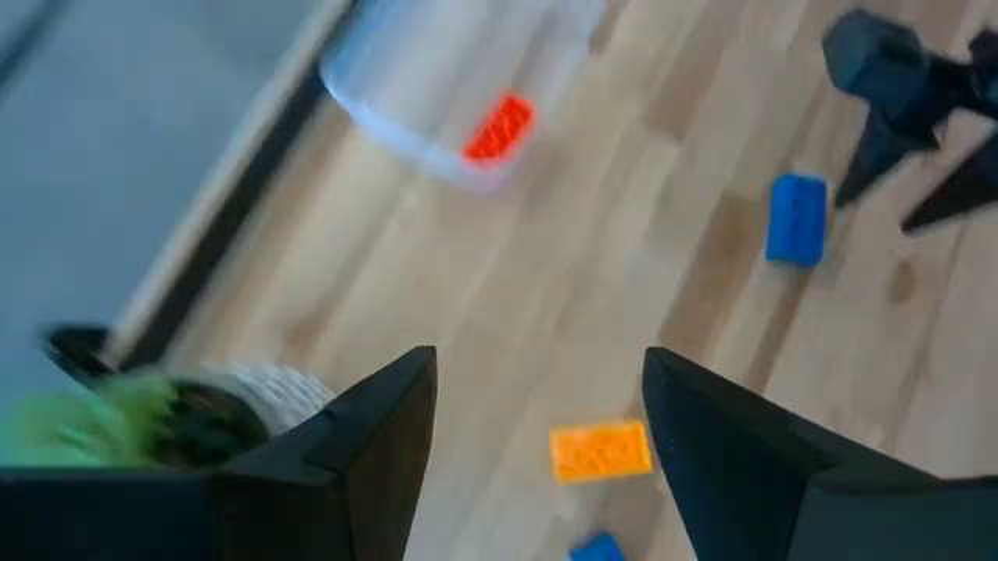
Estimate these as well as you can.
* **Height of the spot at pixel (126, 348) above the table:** 2 cm
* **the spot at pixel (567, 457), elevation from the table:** 2 cm
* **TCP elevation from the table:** 26 cm
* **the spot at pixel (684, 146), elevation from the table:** 0 cm
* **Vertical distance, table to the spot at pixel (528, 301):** 0 cm
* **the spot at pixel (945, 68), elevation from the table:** 15 cm
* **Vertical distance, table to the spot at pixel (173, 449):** 14 cm
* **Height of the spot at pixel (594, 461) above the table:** 2 cm
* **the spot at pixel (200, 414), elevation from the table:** 14 cm
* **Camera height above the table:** 37 cm
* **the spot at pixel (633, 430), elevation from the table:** 2 cm
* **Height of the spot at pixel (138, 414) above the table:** 15 cm
